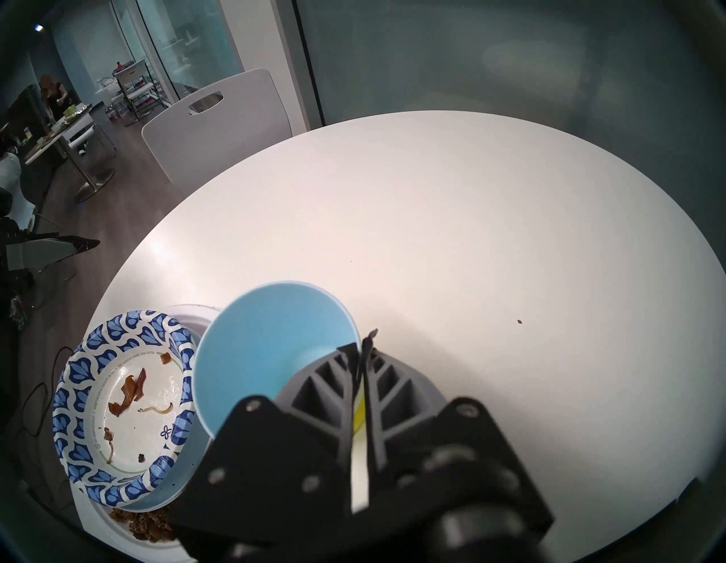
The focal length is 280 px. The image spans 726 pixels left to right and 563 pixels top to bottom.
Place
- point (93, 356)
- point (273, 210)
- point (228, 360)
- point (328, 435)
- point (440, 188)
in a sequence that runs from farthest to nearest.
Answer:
1. point (273, 210)
2. point (440, 188)
3. point (93, 356)
4. point (228, 360)
5. point (328, 435)

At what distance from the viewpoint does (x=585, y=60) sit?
370mm

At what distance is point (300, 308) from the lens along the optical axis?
16.2 cm

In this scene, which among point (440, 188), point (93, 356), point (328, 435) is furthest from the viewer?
point (440, 188)

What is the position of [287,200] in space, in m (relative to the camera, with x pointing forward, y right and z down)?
(0.422, -0.111, -0.117)

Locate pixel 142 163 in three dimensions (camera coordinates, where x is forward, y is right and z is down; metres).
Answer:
(2.560, -2.280, -1.176)

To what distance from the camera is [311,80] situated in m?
0.98

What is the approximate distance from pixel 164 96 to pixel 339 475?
530.4cm

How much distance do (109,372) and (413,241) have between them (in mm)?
374

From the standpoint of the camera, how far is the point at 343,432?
0.07m

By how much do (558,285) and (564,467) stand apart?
17.3 centimetres

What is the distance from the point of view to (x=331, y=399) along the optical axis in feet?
0.28

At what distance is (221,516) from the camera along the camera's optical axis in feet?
0.14

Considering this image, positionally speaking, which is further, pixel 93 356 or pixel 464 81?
pixel 464 81

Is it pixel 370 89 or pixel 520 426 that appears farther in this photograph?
pixel 370 89

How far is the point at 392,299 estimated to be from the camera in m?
0.29

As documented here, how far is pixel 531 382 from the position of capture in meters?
0.22

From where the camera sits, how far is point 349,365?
0.354 ft

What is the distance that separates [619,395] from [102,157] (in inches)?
192.49

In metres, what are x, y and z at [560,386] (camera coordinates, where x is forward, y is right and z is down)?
(0.211, 0.172, 0.094)

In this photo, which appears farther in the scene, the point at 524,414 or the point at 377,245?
the point at 377,245

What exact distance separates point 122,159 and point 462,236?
13.404 ft

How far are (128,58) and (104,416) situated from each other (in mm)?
5728
